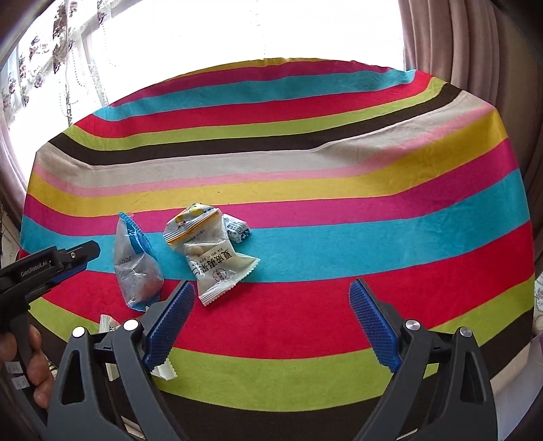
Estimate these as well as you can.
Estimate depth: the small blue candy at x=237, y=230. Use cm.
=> The estimated depth of the small blue candy at x=237, y=230 from the camera is 20.6 centimetres.
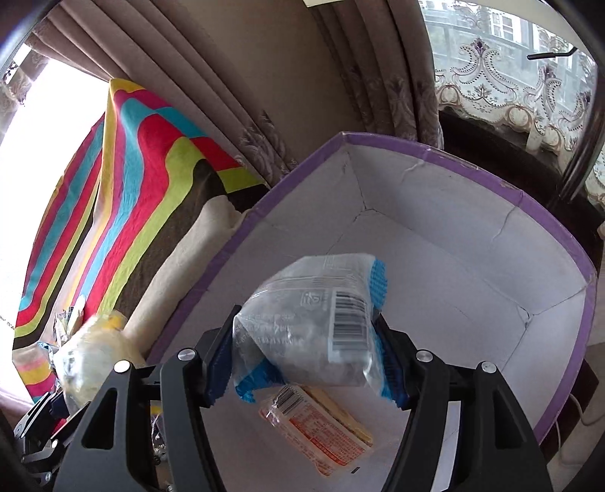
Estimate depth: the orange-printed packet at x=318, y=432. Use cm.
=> The estimated depth of the orange-printed packet at x=318, y=432 from the camera is 15.2 centimetres.
